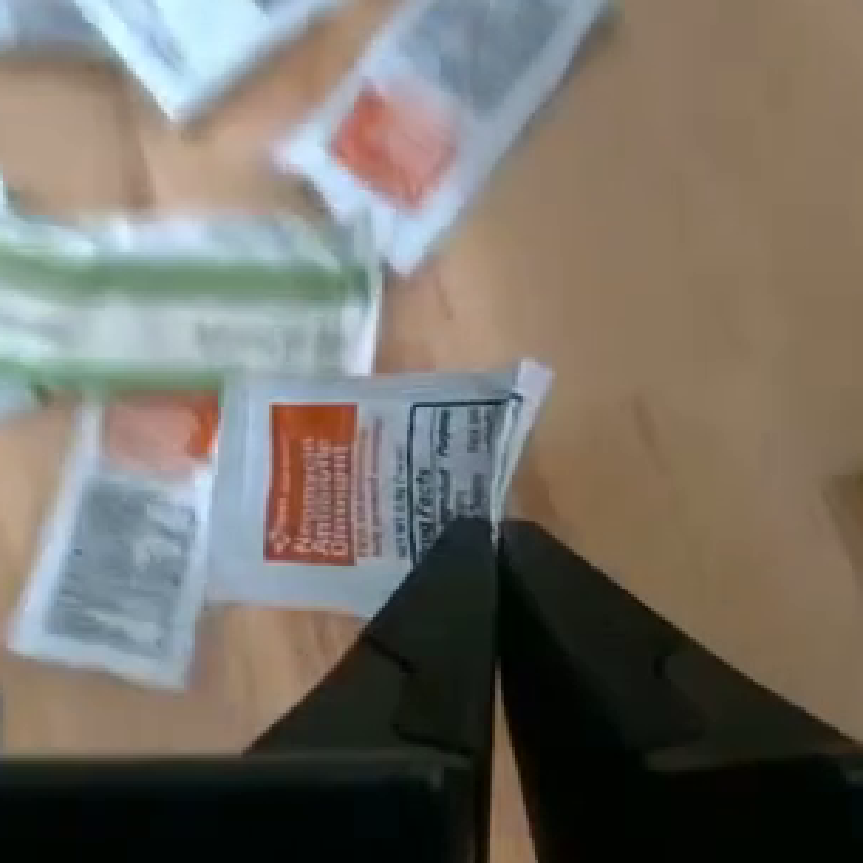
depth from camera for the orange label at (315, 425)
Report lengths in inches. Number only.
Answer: 6.1
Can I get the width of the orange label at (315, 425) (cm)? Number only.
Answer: 1.4
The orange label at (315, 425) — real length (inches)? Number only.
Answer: 1.0
